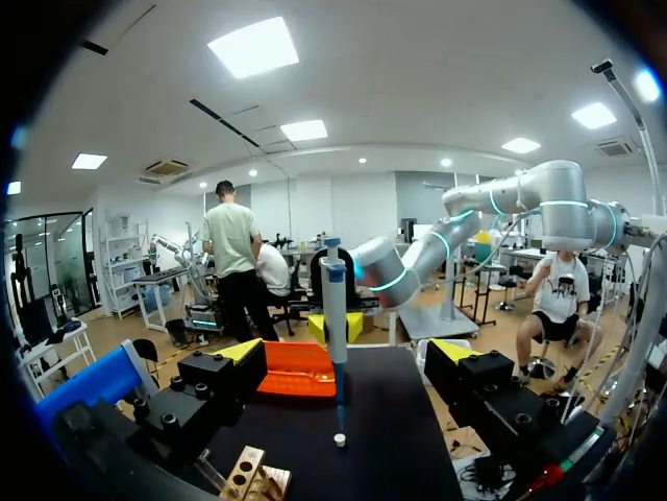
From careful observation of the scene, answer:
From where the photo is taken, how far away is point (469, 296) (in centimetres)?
315.9

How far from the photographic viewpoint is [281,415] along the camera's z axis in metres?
0.417

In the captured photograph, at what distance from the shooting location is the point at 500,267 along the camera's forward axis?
2.025 meters

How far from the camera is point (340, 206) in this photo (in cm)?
521.5

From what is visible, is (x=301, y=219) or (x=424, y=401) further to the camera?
(x=301, y=219)

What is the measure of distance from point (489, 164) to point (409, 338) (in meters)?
4.317

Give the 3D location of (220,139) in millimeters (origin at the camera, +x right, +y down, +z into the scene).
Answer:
(-1775, -1749, 2484)

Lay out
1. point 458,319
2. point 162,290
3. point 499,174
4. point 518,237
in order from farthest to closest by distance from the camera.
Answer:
1. point 499,174
2. point 518,237
3. point 162,290
4. point 458,319

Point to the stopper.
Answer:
(341, 442)

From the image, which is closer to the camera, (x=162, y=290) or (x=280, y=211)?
(x=162, y=290)

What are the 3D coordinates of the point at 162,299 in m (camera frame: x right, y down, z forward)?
(-3.442, 0.730, 3.112)

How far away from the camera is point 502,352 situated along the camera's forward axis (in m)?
1.602

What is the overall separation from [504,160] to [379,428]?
200.84 inches

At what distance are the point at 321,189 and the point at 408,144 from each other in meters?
2.370

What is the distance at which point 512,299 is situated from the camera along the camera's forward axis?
110.34 inches

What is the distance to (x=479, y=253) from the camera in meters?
2.243

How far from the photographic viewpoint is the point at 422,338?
1955 mm

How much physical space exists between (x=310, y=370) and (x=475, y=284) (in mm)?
4103

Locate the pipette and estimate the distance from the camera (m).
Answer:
(334, 303), 0.222 m
